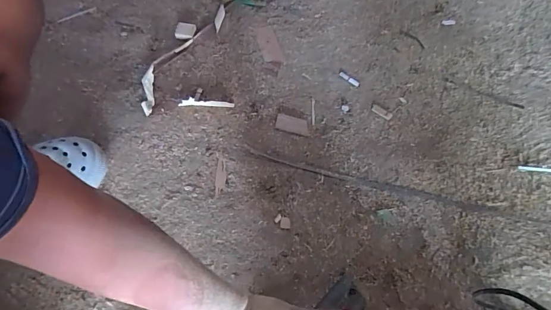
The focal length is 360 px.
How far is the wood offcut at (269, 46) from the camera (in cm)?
82.8
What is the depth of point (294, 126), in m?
0.75
